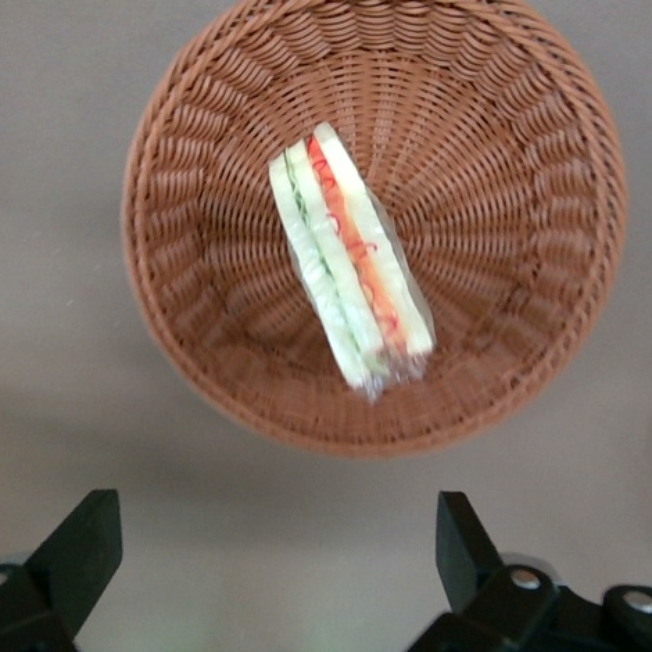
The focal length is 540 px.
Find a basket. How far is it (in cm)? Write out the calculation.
Pixel: (500, 168)
Edge pixels: (122, 221), (624, 221)
Apparent size = 624 - 122 = 502 px
True size ≈ 28.7 cm
Depth = focal length * true size / apparent size = 540 * 28.7 / 502 = 30.9 cm
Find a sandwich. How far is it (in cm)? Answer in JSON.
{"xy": [353, 258], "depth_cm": 27.9}
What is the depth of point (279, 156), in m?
0.337
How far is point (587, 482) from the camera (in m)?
0.439
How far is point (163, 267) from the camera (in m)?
0.335
